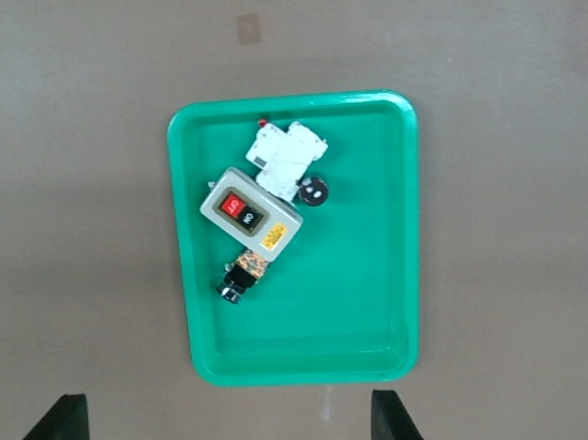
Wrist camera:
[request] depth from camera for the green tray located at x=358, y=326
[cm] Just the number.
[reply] 58.1
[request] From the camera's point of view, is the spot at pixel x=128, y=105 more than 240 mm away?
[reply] yes
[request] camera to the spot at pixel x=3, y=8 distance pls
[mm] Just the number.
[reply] 496
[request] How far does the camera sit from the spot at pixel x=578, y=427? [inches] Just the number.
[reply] 24.2
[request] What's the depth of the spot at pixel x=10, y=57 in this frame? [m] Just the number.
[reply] 0.508
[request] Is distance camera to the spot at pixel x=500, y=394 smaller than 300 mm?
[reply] no
